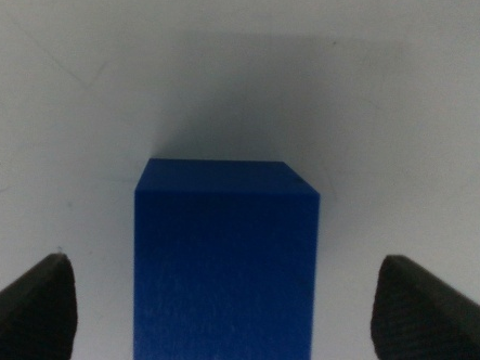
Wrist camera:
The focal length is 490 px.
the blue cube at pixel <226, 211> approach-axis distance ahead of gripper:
2.9cm
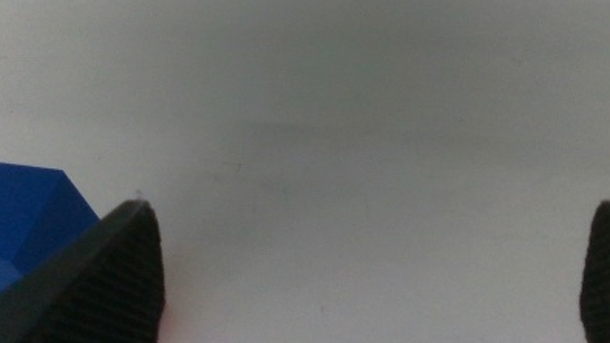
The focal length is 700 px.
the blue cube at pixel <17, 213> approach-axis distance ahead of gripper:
20.6cm
